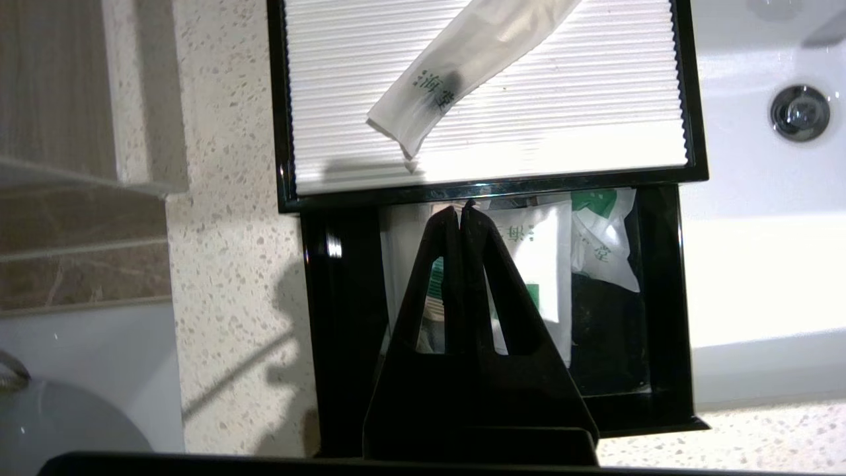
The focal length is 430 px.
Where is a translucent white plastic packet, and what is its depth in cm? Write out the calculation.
Pixel: (498, 28)
Edge pixels: (445, 29), (489, 78)
Size in the image = sqrt((489 - 445)**2 + (78 - 29)**2) = 66 px
True size ~ 3.5 cm
Distance = focal length * true size / size in the image = 430 * 3.5 / 66 = 22.8 cm
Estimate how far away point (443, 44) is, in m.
0.221
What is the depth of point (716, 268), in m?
0.426
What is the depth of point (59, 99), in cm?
21.9
